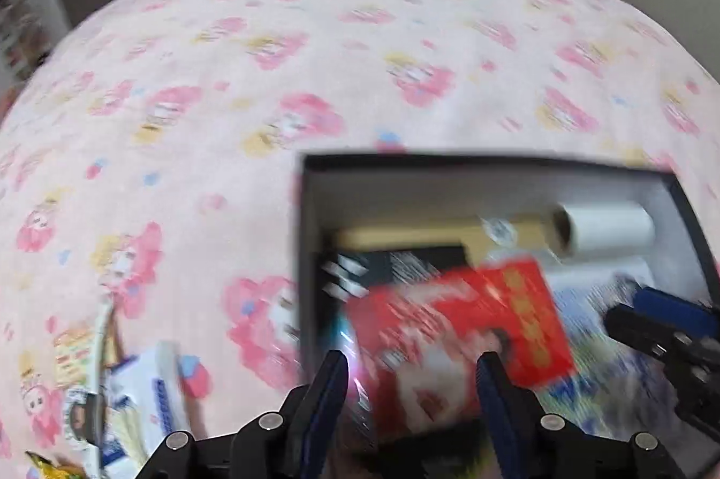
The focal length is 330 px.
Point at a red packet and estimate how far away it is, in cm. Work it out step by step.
Location: (422, 338)
Edges: (443, 275), (476, 415)
Apparent size = √((476 - 443)² + (415 - 275)²) = 144 px
True size ≈ 9.1 cm
Depth = focal length · true size / apparent size = 330 · 9.1 / 144 = 20.9 cm
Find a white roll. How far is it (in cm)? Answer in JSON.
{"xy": [606, 226], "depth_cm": 22.9}
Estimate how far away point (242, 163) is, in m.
0.262
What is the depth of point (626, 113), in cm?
34.6
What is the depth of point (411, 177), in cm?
19.1
